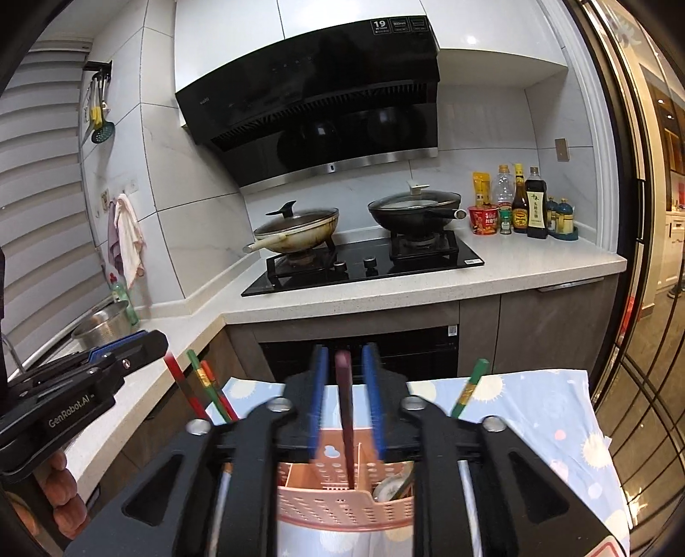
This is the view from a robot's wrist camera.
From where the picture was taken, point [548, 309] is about 60.1 centimeters away.
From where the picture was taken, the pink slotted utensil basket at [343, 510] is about 18.5 centimeters away.
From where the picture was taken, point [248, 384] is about 48.5 centimeters away.
